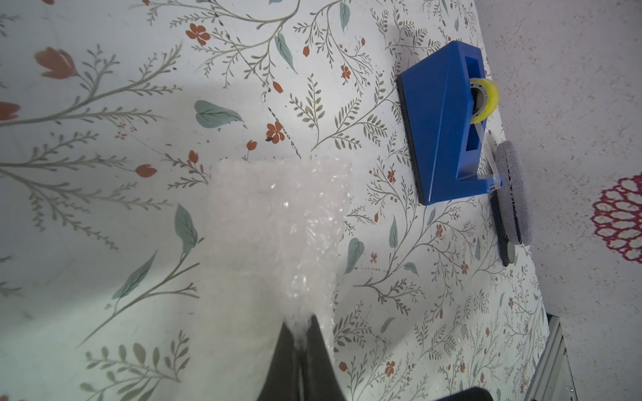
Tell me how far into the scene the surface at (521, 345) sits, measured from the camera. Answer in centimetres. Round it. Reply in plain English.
The surface at (521, 345) sits 38 centimetres from the camera.
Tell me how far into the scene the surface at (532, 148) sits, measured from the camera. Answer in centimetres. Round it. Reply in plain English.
The surface at (532, 148) sits 47 centimetres from the camera.
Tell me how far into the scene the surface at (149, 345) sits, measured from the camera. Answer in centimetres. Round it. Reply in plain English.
The surface at (149, 345) sits 12 centimetres from the camera.
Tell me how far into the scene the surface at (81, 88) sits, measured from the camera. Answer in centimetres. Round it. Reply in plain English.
The surface at (81, 88) sits 12 centimetres from the camera.
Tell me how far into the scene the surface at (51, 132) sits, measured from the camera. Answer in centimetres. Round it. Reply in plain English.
The surface at (51, 132) sits 11 centimetres from the camera.
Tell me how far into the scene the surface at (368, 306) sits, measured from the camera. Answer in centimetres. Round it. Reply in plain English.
The surface at (368, 306) sits 20 centimetres from the camera.
